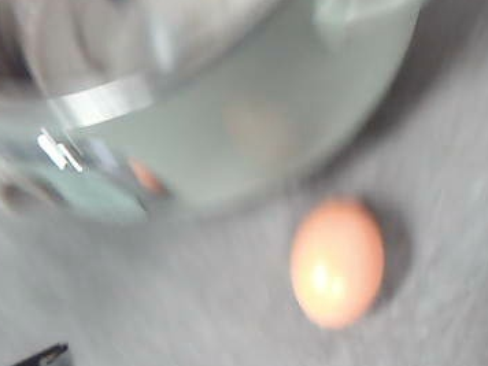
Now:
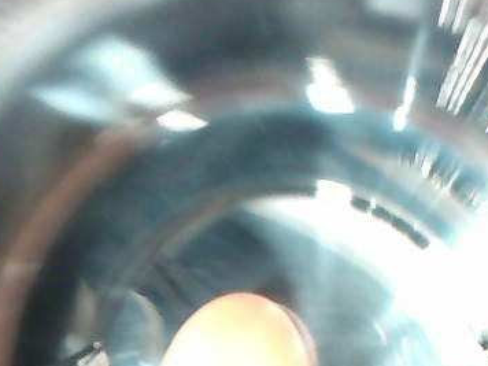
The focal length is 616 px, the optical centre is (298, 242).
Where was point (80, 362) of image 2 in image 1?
on the gripper
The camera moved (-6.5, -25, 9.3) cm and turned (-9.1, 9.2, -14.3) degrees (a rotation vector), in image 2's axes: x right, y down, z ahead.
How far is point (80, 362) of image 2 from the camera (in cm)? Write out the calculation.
Same point in image 1: it moves with the camera, so can't triangulate
Depth ~ 10.5 cm
